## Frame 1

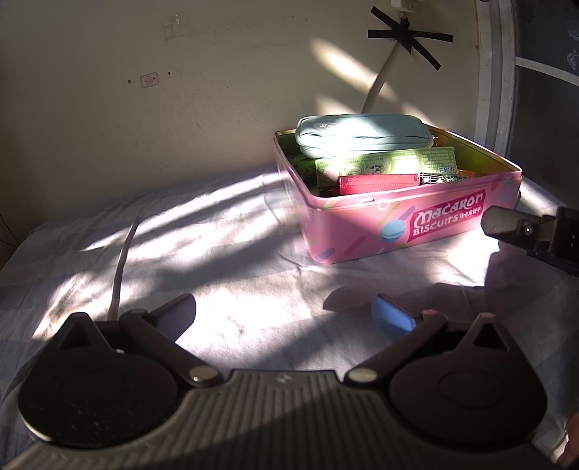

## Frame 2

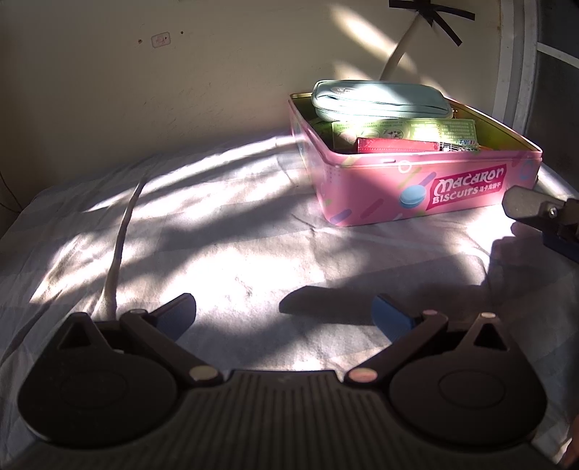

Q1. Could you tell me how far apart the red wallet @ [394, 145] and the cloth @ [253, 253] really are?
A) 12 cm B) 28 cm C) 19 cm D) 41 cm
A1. C

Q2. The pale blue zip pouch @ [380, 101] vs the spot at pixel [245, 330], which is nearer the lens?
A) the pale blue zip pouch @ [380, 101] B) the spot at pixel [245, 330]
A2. B

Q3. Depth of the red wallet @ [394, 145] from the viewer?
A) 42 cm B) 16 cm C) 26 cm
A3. C

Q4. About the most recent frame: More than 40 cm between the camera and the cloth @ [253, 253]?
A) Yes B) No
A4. B

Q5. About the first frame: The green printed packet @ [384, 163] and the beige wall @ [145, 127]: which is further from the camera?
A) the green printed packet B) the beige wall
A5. B

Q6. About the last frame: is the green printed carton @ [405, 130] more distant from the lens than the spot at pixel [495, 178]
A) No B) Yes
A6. B

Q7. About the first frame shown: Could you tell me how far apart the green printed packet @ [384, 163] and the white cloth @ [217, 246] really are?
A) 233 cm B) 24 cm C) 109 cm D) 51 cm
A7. B

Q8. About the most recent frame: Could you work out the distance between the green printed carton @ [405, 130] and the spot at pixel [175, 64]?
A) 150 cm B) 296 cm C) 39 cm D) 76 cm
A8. C

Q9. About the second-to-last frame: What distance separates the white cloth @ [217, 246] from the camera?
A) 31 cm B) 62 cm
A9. A

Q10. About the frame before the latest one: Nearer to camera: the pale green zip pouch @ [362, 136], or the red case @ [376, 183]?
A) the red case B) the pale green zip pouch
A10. A

